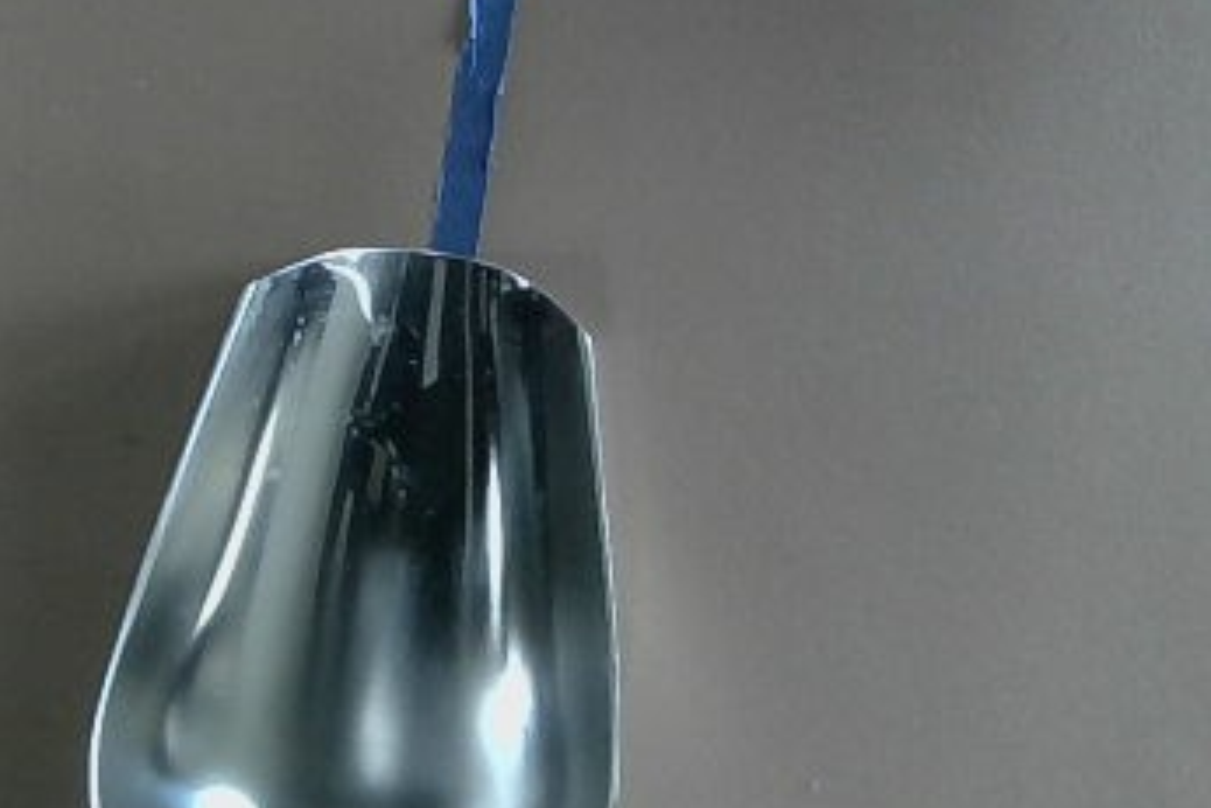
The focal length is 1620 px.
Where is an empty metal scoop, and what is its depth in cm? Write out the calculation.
Position in the image: (358, 641)
Edges: (113, 650), (614, 650)
Span in pixels = 614 - 113 = 501 px
True span ≈ 9.5 cm
Depth = focal length · true span / span in pixels = 1620 · 9.5 / 501 = 30.7 cm
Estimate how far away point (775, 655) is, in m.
0.332
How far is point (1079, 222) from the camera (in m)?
0.327
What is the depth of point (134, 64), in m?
0.347
